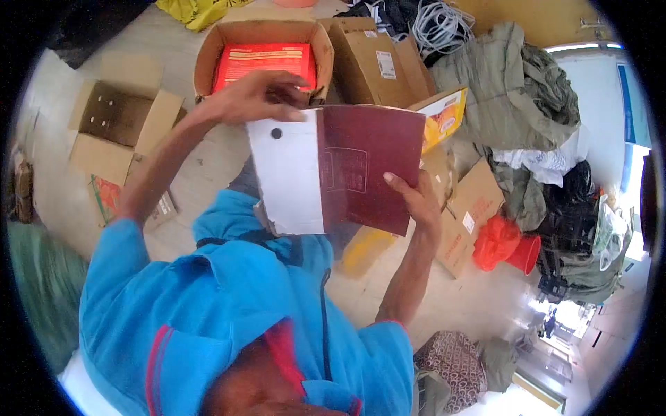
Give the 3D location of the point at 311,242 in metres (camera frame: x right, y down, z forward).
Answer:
(-0.047, 0.090, 0.490)

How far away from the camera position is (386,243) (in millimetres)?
785

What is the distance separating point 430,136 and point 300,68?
0.491 metres

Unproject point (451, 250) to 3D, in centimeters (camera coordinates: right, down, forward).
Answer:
(62.4, 24.6, 97.0)

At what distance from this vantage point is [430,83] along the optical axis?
26.17 inches

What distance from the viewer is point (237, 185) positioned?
46.0cm

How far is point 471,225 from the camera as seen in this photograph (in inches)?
39.21

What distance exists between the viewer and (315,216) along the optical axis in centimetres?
40.2

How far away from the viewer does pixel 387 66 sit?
2.301ft

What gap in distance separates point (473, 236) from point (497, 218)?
20.9cm

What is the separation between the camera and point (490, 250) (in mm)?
1007

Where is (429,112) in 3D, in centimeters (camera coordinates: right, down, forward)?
(29.6, -27.9, 56.1)

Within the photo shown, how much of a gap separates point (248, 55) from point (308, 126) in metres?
0.420

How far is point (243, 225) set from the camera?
39.5cm

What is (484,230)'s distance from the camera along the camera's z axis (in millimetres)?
999

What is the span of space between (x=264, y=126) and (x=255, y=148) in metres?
0.039
